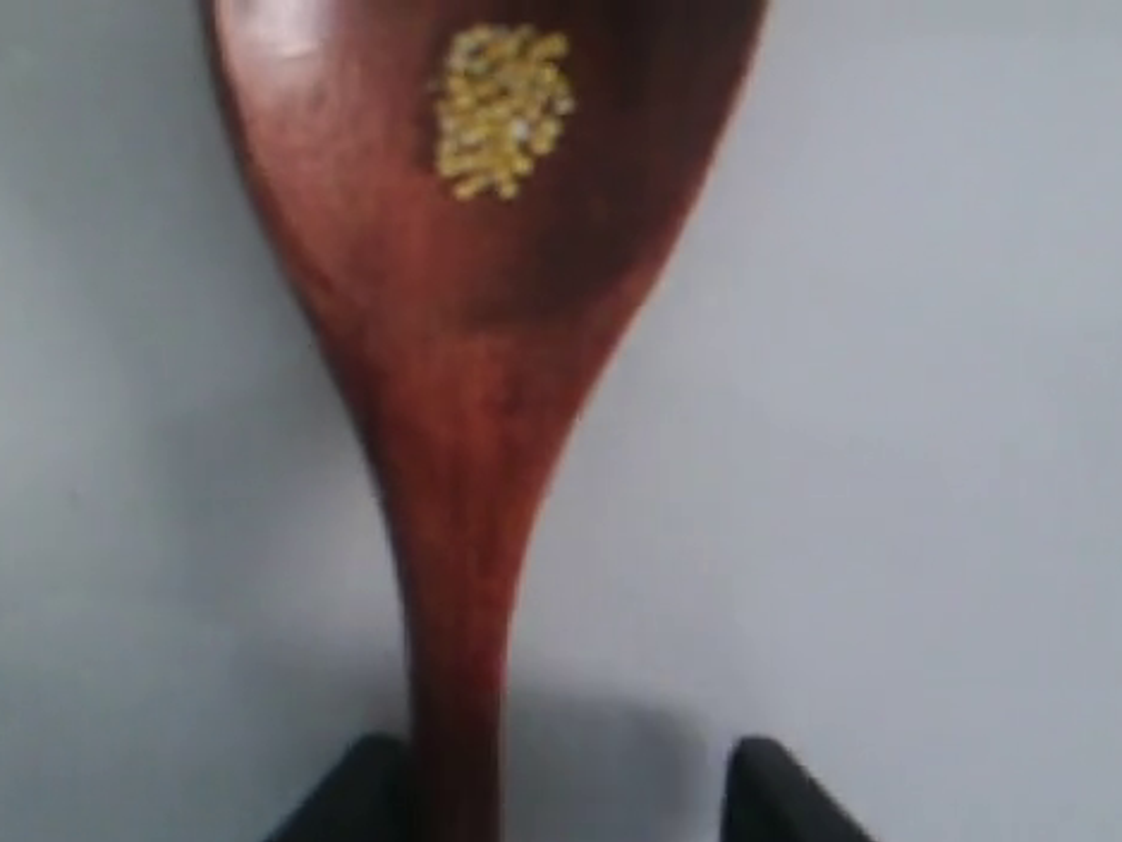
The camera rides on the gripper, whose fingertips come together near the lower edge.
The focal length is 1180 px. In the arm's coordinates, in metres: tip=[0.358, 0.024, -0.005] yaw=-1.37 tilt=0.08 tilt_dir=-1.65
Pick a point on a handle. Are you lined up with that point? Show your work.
Handle: pixel (455, 718)
Going straight down, the gripper lands at: (564, 799)
Offset right in the image ≈ -0.011 m
Offset up in the image ≈ 0.021 m
Image right, in the arm's axes = (cos(yaw), sin(yaw)) = (cos(-1.37), sin(-1.37)) = (0.199, -0.980)
Image up, in the arm's axes = (-sin(yaw), cos(yaw)) = (0.980, 0.199)
Move = offset right * image right + offset up * image up = -0.011 * (0.199, -0.980) + 0.021 * (0.980, 0.199) = (0.018, 0.015) m
New position = tip + move = (0.358, 0.024) + (0.018, 0.015) = (0.376, 0.039) m
Distance to move = sqrt(0.018^2 + 0.015^2) = 0.023 m
Lined up (within 0.02 m)? 0.023 >= 0.02, so no
